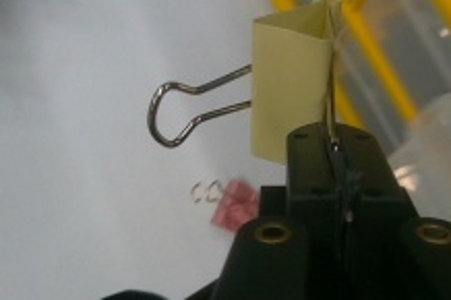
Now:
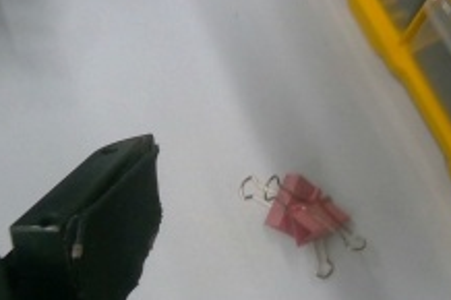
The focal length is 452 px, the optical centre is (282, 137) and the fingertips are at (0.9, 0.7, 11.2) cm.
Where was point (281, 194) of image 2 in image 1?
[224, 198]
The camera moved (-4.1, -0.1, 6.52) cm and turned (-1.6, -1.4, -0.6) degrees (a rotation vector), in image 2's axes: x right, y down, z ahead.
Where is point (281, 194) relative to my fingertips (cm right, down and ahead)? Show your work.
Same point in image 1: (224, 198)
Lens distortion: small
Corrected for the turn = (224, 198) rotated by (1.6, 1.4, 0.6) degrees = (235, 184)
Shift in x = 235 − 281 = -46 px
Pixels from centre = 235 − 282 = -47 px
Depth = (focal length × move right − pixels from centre × move ahead) ÷ shift = (452 × (-4.1) − (-47) × 6.52) ÷ (-46) = (-1853.2 − (-306.44)) ÷ (-46) = -1546.76 ÷ (-46) = 33.6 cm
Right of the camera = (x − centre x) × depth ÷ focal length = (281 − 282) × 33.6 ÷ 452 = -0.1 cm
Down from the camera = (y − centre y) × depth ÷ focal length = (194 − 137) × 33.6 ÷ 452 = 4.2 cm
Offset = (right, down, depth) − fingertips = (-0.1, 4.2, 33.6) − (0.9, 0.7, 11.2) = (-1.0, 3.5, 22.4) cm
Between the fingers? no
